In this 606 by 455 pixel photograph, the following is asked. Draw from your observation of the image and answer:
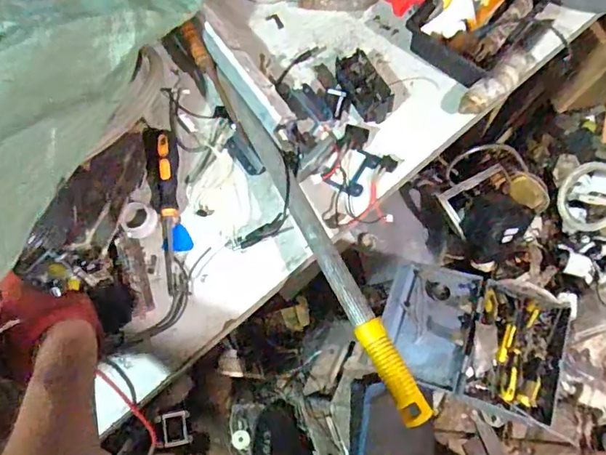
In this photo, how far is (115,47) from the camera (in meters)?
0.56

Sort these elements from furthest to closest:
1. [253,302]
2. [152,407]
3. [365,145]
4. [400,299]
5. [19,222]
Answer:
[152,407]
[400,299]
[365,145]
[253,302]
[19,222]

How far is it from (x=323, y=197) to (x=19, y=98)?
33.7cm

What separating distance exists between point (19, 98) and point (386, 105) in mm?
416

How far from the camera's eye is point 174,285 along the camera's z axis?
60.2 centimetres

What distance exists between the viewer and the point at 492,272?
1.25 m

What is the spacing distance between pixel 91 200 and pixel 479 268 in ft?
3.13

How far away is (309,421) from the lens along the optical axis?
3.878ft

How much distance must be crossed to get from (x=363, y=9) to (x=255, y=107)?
0.24 meters

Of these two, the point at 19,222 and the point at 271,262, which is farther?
the point at 271,262

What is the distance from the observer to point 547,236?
1.26 meters

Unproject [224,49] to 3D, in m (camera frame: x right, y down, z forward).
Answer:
(-0.097, -0.222, 0.641)

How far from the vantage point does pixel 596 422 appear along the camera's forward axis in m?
1.19

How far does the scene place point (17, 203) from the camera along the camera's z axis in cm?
46.5

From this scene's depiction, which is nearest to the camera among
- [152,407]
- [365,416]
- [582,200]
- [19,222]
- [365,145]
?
[19,222]

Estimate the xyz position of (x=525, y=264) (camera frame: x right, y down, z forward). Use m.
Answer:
(0.528, 0.087, 1.221)

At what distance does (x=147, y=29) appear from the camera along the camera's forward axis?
57.8 cm

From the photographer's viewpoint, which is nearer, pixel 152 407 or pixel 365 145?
pixel 365 145

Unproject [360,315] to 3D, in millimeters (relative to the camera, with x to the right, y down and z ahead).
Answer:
(58, 89, 522)

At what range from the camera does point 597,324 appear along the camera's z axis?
1200 millimetres

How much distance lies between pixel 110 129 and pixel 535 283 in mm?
943

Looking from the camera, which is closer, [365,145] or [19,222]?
[19,222]

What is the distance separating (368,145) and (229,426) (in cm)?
80.3
